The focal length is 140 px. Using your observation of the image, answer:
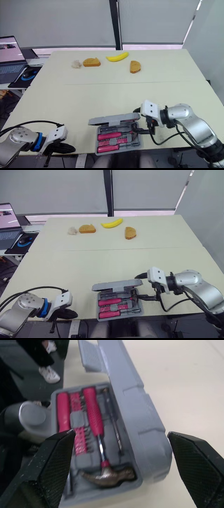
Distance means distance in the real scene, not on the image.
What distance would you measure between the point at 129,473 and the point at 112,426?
80 mm

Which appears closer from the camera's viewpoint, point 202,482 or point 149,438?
point 202,482

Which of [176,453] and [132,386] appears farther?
[132,386]

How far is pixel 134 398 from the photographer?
4.37 inches

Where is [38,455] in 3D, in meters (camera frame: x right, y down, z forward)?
(-0.033, 0.014, 0.062)

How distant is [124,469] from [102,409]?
0.108 metres

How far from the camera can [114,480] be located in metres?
0.187

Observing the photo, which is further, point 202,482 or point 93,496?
point 93,496

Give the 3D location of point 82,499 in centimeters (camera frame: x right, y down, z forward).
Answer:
(-4.0, 9.8, 18.1)

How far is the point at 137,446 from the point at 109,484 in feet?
0.387

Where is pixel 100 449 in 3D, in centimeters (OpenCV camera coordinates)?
(-1.9, 3.7, 21.0)

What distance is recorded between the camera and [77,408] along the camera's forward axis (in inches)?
9.60

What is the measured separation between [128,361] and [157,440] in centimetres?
8.5

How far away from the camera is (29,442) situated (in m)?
0.317

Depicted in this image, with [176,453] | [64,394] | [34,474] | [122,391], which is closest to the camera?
[34,474]

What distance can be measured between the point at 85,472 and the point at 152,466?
5.14 inches

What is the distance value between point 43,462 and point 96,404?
194 mm

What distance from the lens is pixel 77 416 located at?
0.237m

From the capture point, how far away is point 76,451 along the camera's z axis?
0.682ft

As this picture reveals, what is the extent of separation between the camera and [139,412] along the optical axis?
0.340 ft

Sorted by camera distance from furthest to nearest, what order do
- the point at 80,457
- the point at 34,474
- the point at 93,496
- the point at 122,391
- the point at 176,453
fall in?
the point at 80,457
the point at 93,496
the point at 122,391
the point at 176,453
the point at 34,474

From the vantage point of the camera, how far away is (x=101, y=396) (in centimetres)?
26.0

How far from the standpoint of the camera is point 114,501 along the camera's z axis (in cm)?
18.4
